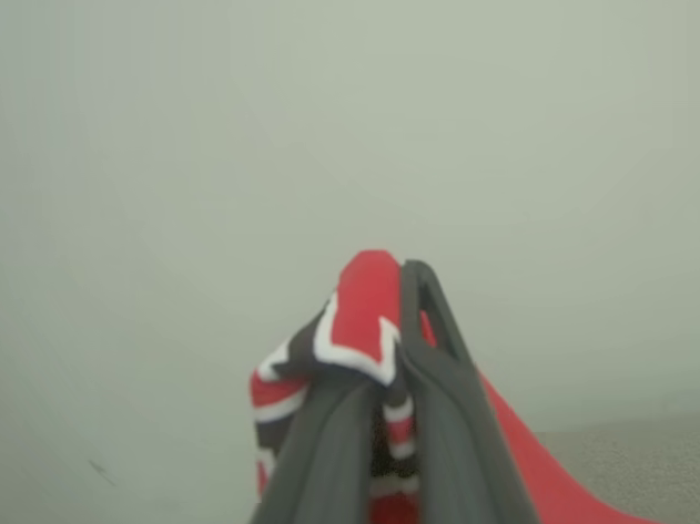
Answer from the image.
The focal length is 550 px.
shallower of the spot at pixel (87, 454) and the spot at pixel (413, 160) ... the spot at pixel (413, 160)
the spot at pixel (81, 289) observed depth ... 79 cm
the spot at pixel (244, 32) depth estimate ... 69 cm
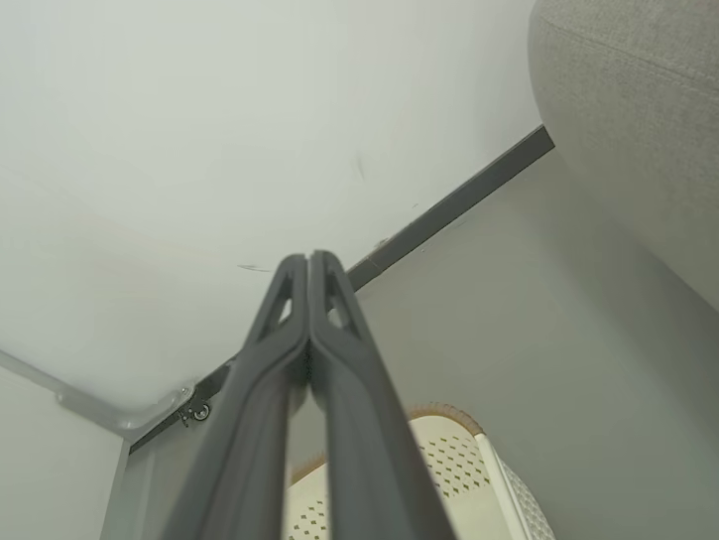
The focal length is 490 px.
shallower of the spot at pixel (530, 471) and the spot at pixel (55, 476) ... the spot at pixel (530, 471)
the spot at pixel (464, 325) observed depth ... 77 cm
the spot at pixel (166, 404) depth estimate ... 105 cm
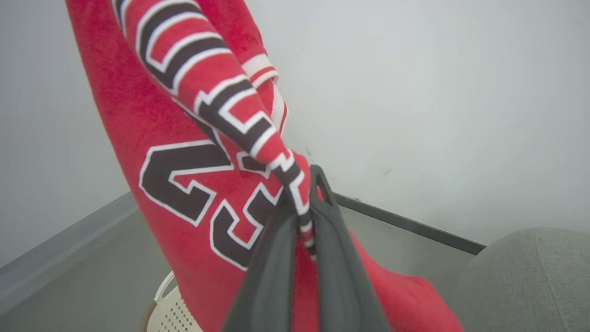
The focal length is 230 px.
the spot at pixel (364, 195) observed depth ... 68 cm
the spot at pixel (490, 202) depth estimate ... 53 cm
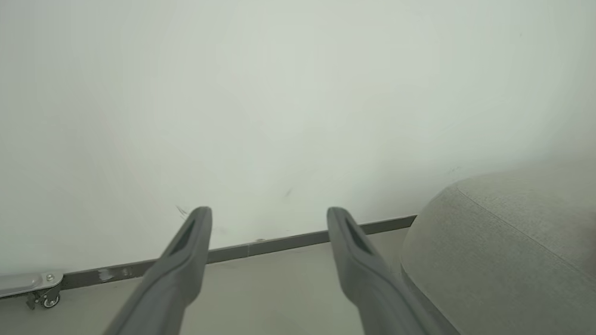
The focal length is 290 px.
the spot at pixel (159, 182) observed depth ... 65 cm
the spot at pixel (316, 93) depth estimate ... 70 cm
